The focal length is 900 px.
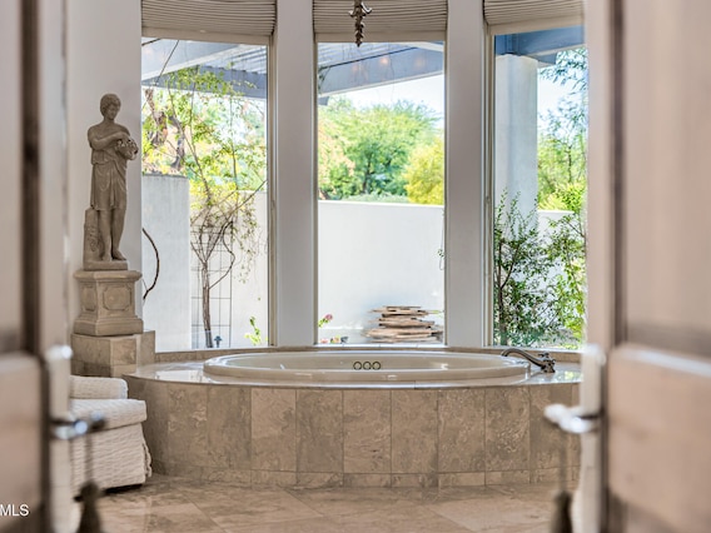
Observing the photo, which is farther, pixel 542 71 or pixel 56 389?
pixel 542 71

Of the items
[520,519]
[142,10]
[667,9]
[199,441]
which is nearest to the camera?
[667,9]

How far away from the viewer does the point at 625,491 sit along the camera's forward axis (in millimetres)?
1107

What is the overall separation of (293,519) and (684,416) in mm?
3017

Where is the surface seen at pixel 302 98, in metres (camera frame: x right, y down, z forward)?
(-0.38, -1.21, 6.46)

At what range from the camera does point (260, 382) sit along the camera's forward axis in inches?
181

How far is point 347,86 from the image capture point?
6.64m

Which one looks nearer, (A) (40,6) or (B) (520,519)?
(A) (40,6)

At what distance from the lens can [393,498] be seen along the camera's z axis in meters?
4.17

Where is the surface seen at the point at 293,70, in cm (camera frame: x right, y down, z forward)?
(-44, -140, 646)

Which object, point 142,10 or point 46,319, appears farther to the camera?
point 142,10

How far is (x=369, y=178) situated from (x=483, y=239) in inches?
38.6

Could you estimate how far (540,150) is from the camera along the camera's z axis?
251 inches

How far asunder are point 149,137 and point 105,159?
875 millimetres

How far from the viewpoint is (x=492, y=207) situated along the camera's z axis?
6471 millimetres

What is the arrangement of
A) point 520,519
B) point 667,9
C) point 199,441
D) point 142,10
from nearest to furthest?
point 667,9
point 520,519
point 199,441
point 142,10

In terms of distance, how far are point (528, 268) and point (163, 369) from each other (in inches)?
106

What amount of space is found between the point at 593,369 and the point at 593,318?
0.07 meters

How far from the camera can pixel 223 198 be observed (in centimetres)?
647

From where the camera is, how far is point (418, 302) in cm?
666

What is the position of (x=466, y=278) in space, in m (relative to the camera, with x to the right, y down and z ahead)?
(0.79, 0.08, 6.41)

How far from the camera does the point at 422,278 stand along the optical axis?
6.67 meters

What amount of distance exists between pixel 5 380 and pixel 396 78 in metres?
5.88
